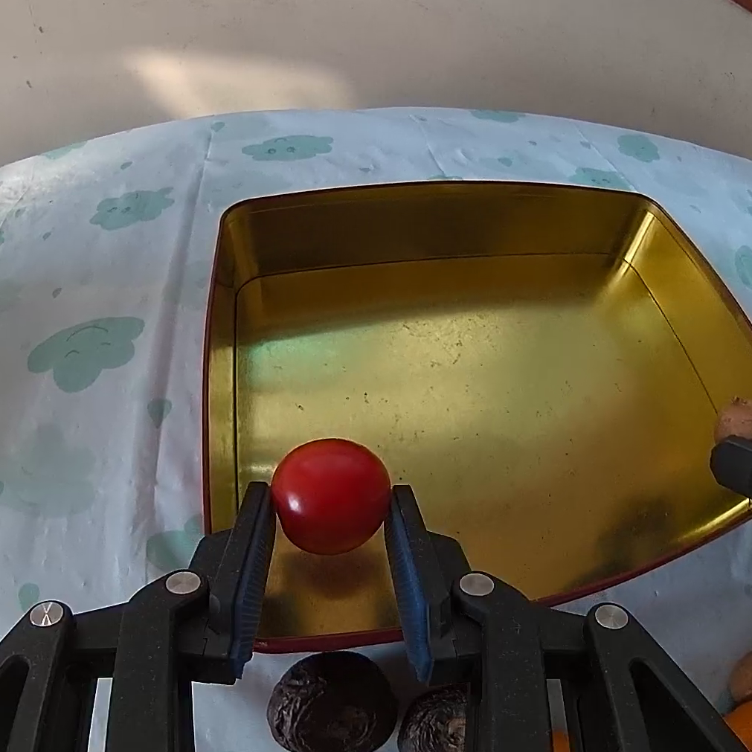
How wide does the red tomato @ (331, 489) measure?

28 millimetres

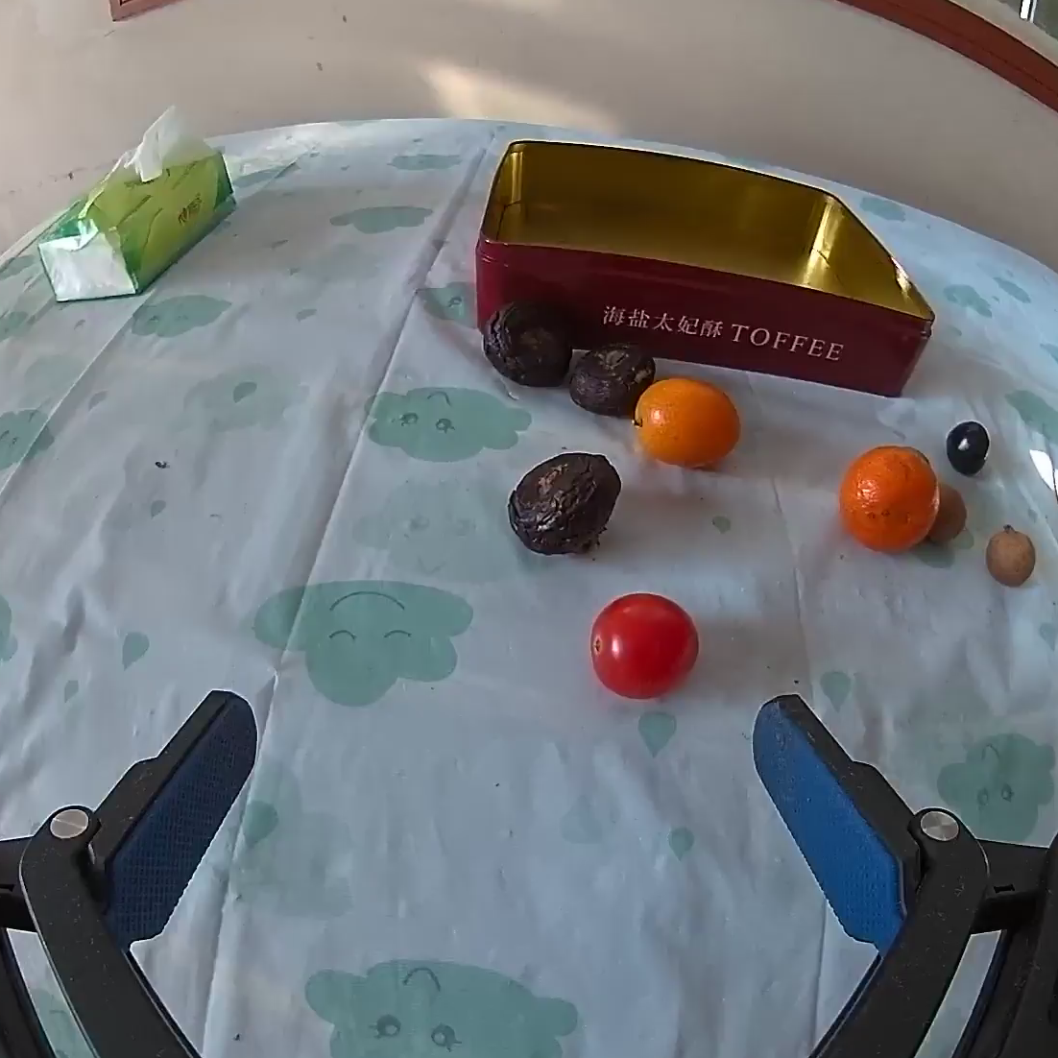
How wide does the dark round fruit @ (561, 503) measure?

35 millimetres

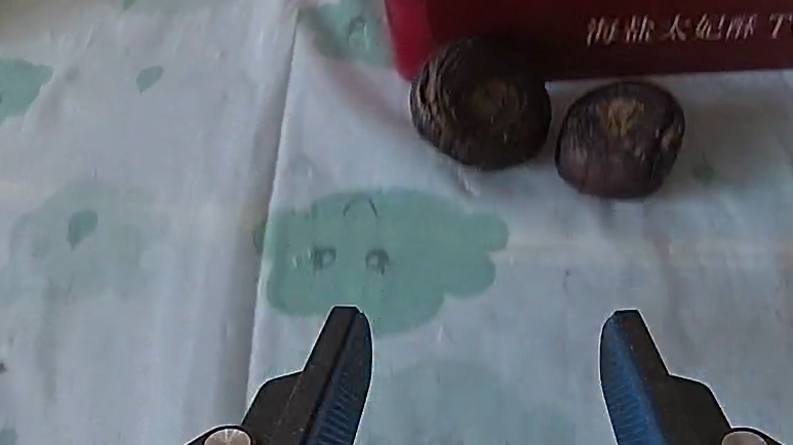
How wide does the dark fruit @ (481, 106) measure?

38 millimetres

